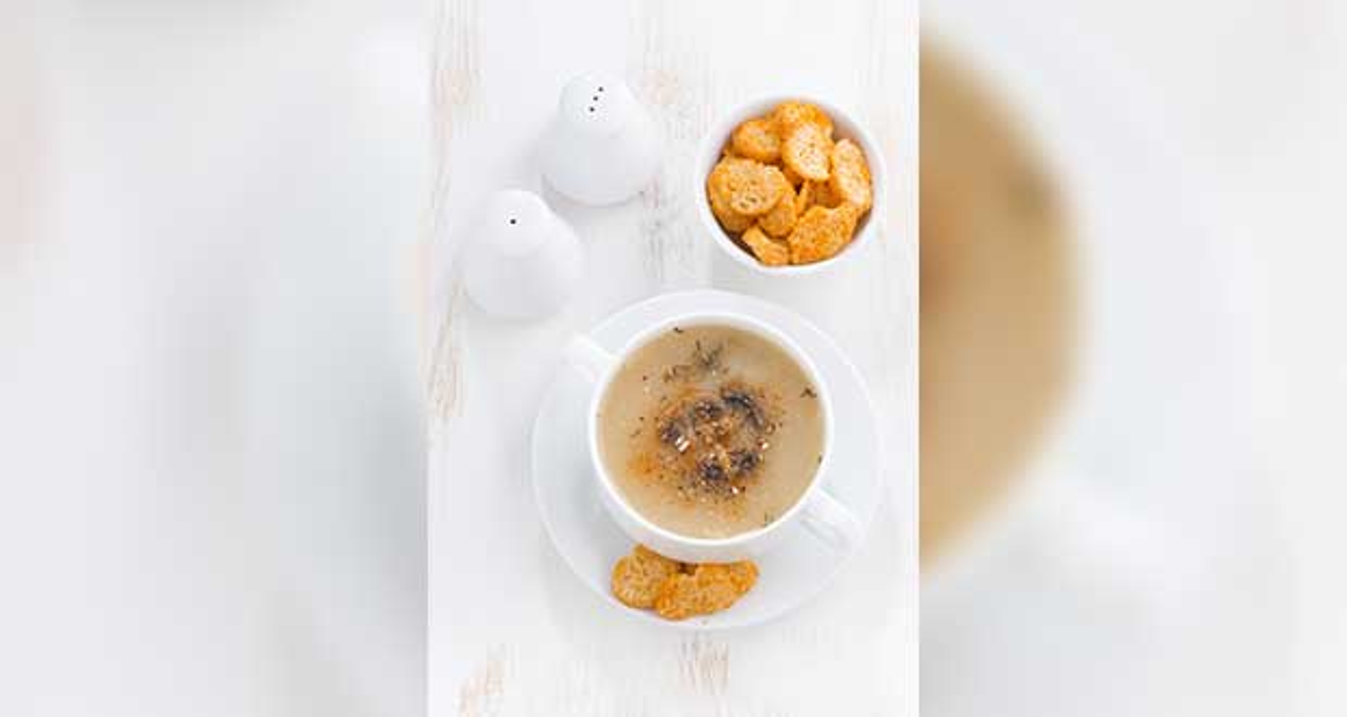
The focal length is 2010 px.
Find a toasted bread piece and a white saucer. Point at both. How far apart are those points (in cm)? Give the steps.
Toasted bread piece: pixel (705, 589), depth: about 94.4 cm
White saucer: pixel (611, 544), depth: about 96.5 cm
Difference across the image: about 4.9 cm
Depth difference = 96.5 - 94.4 = 2.1 cm
Distance = sqrt(difference across the image^2 + depth difference^2) = sqrt(4.9^2 + 2.1^2) = 5.3 cm
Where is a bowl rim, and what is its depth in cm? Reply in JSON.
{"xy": [841, 129], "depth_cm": 95.9}
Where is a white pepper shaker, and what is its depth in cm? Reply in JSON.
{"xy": [600, 142], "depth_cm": 94.8}
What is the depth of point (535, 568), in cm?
98.7
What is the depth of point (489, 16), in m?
1.006
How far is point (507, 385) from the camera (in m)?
0.992
